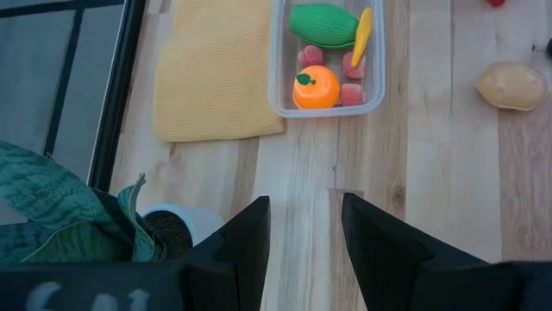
Suppose someone at the camera is told the tan potato is rightward of the small pink toy fruit at (351, 96). Were they told the truth? Answer: yes
If the tan potato slid sideways at a constant speed, which way, right or left, would get it out of the photo sooner? Answer: right
